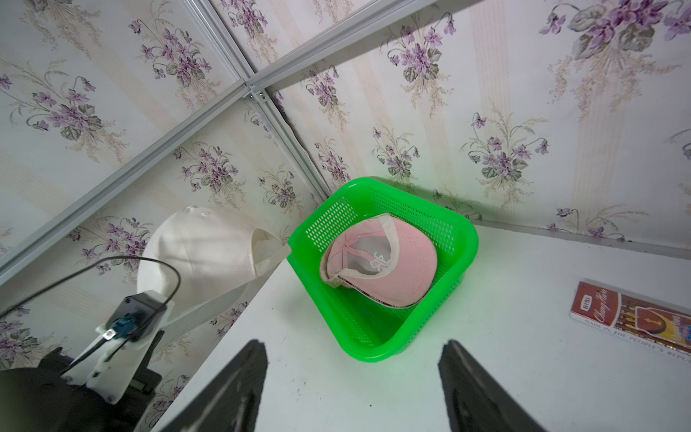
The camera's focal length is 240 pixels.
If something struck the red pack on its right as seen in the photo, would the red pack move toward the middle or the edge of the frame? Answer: the middle
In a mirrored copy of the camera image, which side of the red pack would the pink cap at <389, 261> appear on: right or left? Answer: right
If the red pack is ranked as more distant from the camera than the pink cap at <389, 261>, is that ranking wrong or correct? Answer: wrong
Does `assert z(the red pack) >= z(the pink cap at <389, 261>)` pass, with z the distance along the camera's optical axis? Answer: no
